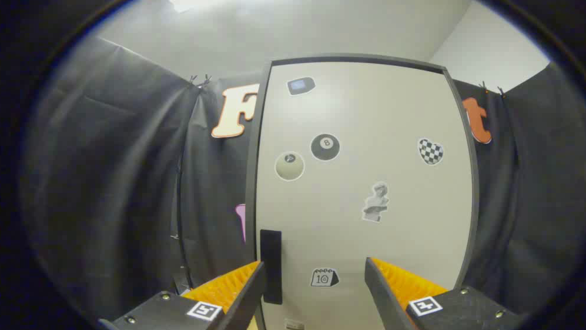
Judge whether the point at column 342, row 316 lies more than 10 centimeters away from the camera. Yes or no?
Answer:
Yes.
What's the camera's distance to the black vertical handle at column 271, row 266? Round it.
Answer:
About 23 centimeters.
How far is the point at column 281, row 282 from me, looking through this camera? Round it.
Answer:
The depth is 22 centimeters.
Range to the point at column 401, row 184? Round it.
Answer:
22 centimeters, roughly.
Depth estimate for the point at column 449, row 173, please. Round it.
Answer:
Looks like 21 centimeters.
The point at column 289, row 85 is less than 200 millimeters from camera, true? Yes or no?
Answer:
No.
